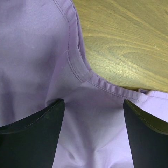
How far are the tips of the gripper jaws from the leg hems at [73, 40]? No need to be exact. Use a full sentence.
The leg hems at [73, 40] lies roughly 7cm from the fingertips.

